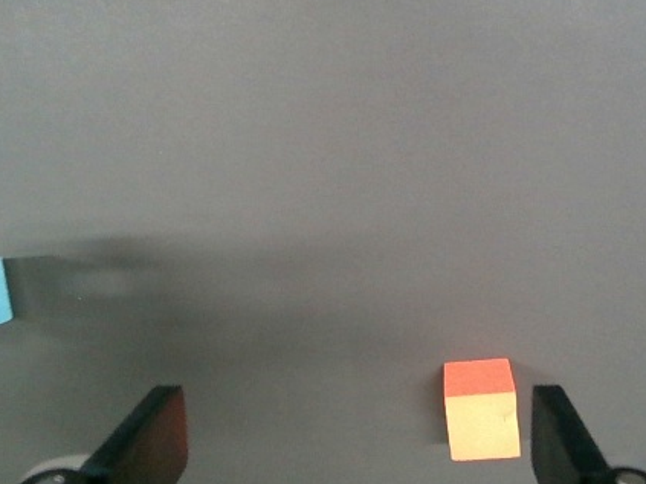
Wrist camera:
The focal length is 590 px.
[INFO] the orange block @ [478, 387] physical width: 5.8cm
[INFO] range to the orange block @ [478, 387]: 51.4cm
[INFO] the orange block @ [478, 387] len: 8.3cm
